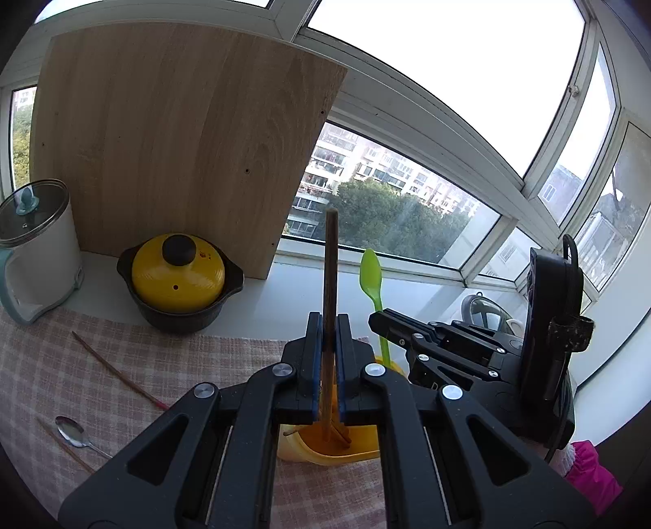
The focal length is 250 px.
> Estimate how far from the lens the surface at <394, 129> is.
40.9 centimetres
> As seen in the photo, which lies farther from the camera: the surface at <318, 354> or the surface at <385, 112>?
the surface at <385, 112>
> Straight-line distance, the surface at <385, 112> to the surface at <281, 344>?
43.5 centimetres
